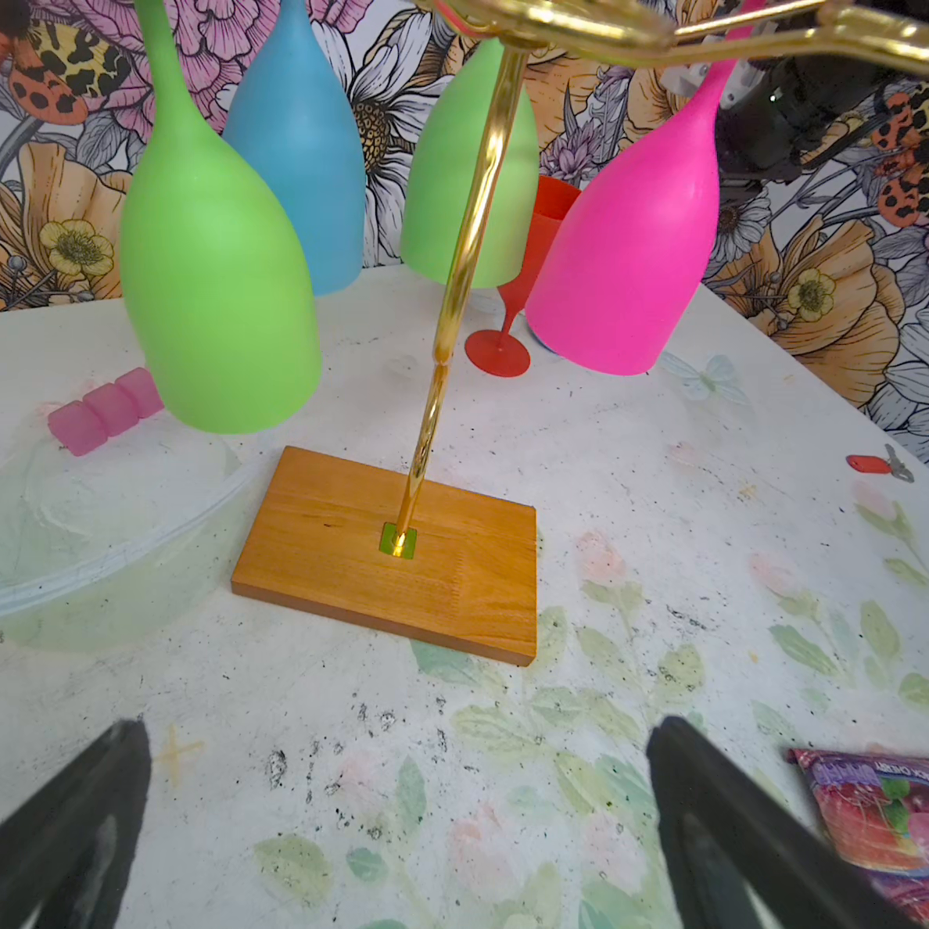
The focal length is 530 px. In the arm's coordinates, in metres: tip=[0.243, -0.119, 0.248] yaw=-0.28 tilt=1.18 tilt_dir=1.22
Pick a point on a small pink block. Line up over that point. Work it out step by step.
Small pink block: pixel (78, 428)
Spot straight below the gripper: (329, 872)
Offset right in the image: about -0.222 m
Offset up in the image: about 0.267 m
Image right, in the arm's axes = (cos(yaw), sin(yaw)) = (cos(-0.28), sin(-0.28)) = (0.961, -0.276)
Image up, in the arm's axes = (-sin(yaw), cos(yaw)) = (0.276, 0.961)
Move = offset right * image right + offset up * image up = -0.222 * (0.961, -0.276) + 0.267 * (0.276, 0.961) = (-0.140, 0.318) m
New position = tip + move = (0.243, -0.119) + (-0.140, 0.318) = (0.103, 0.199) m
Distance to move = sqrt((-0.140)^2 + 0.318^2) = 0.347 m
Lined up before moving (within 0.02 m)? 0.347 >= 0.02, so no
